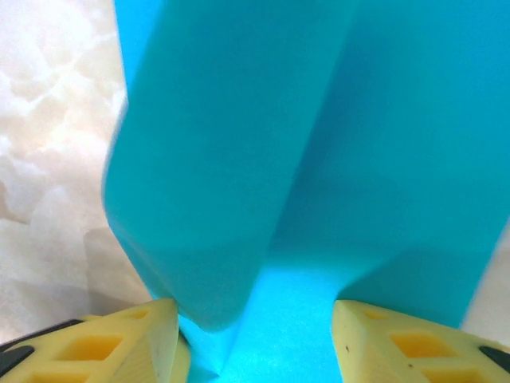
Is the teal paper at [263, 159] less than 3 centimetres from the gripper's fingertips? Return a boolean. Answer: False
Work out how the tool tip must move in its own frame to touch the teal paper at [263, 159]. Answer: Right: 0.1 centimetres; up: 4.6 centimetres; forward: 0.5 centimetres
